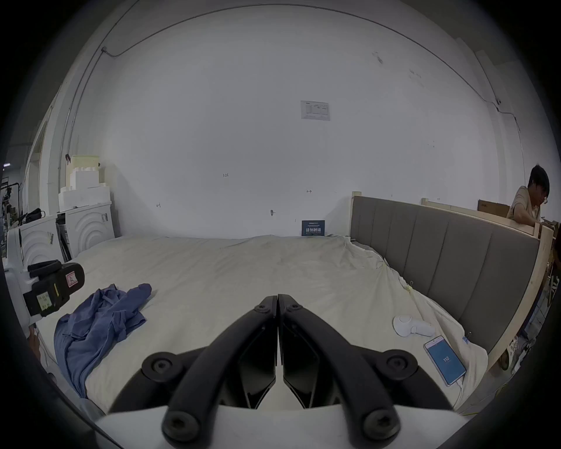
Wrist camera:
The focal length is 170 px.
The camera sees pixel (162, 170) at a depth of 110.6 centimeters.
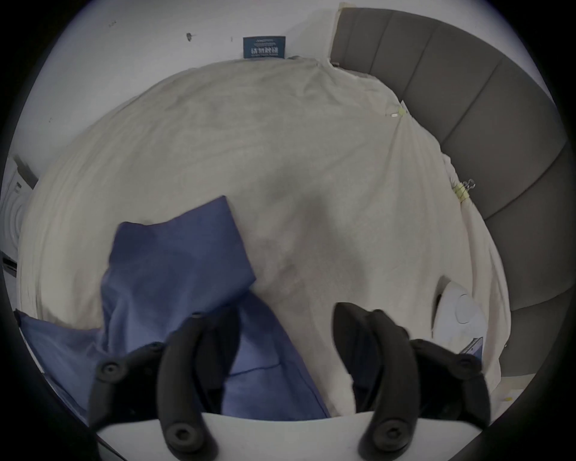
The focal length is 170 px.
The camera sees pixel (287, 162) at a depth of 16.9 centimeters.
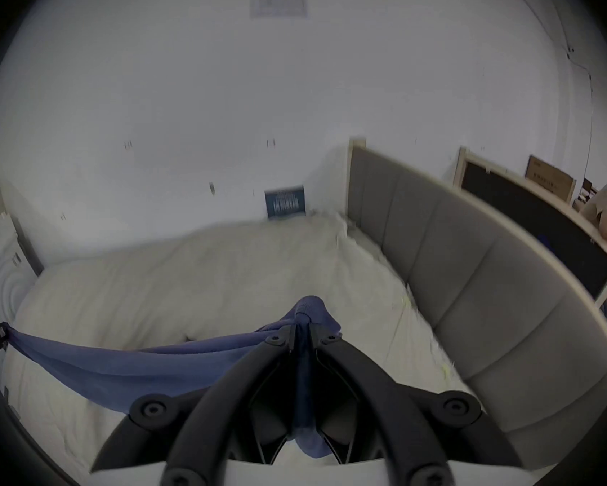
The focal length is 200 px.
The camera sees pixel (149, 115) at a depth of 54.9 centimeters.
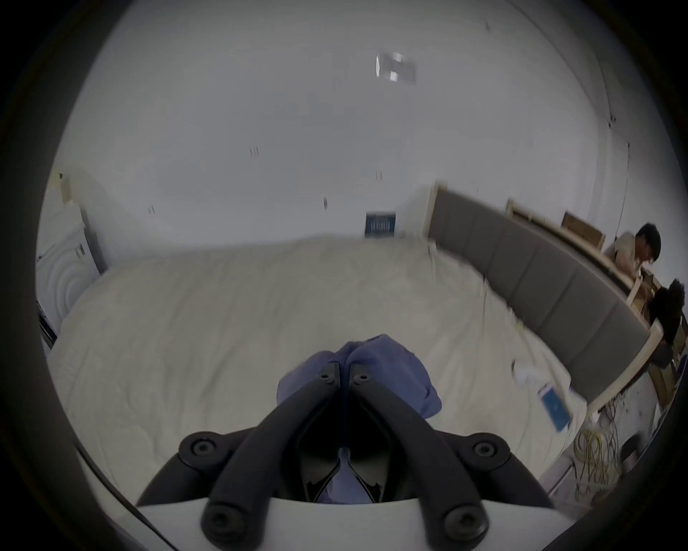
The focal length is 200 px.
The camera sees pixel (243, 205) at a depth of 87.5 centimeters.
